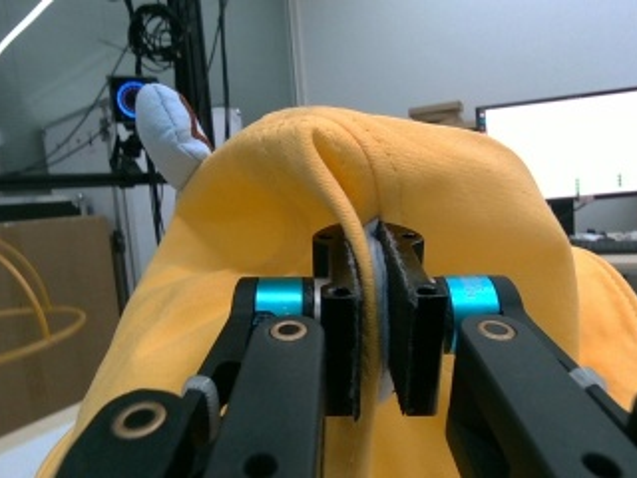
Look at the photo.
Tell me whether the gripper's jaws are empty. No, they are pinching a fold of yellow fabric.
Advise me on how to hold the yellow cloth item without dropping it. Keep the fold pinched firmly.
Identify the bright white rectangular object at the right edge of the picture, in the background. It is a monitor with a mostly white screen.
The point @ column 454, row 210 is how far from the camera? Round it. 13 centimetres
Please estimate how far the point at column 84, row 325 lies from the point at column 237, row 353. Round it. 204 centimetres
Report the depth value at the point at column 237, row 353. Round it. 7 centimetres
